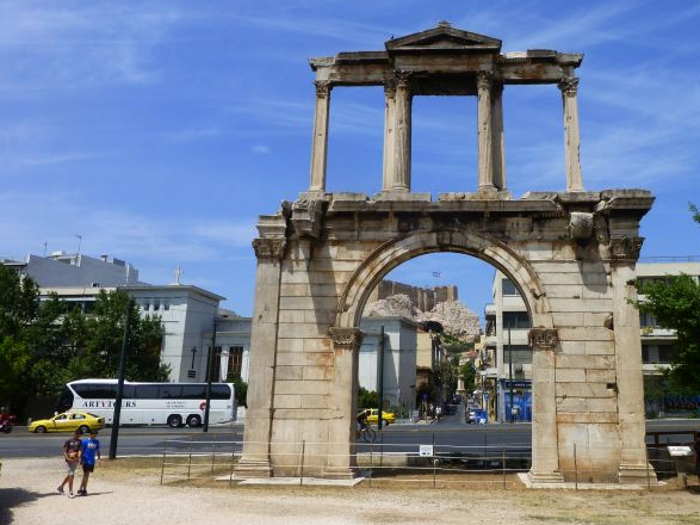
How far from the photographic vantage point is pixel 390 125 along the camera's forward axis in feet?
62.1

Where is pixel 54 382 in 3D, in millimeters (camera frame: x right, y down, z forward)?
(-23152, 9381, 49224)

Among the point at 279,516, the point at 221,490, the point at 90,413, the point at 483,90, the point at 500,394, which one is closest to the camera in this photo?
the point at 279,516

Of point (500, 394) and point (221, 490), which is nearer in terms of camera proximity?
point (221, 490)

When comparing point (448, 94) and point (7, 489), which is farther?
point (448, 94)

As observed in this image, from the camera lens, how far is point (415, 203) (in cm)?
1753

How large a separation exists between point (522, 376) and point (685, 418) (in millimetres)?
12124

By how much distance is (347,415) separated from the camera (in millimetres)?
16762

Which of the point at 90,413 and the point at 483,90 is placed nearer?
the point at 483,90

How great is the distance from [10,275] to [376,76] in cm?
4391

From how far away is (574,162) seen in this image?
17951mm

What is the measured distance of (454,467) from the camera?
19302mm

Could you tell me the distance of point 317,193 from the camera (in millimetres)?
18228

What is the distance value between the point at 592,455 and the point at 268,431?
330 inches

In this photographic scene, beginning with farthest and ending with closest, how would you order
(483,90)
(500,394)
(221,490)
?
(500,394), (483,90), (221,490)

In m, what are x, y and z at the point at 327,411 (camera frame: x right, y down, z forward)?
(-0.61, 3.99, 16.92)

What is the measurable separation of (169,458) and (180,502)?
982 cm

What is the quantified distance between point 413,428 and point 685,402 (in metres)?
24.8

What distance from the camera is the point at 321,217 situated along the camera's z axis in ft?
58.4

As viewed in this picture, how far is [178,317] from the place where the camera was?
63468 mm

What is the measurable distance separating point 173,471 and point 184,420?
27.0m

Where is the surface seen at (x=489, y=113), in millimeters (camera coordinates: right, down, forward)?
(4077, -4339, 18367)

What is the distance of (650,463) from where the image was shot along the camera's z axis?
1705cm
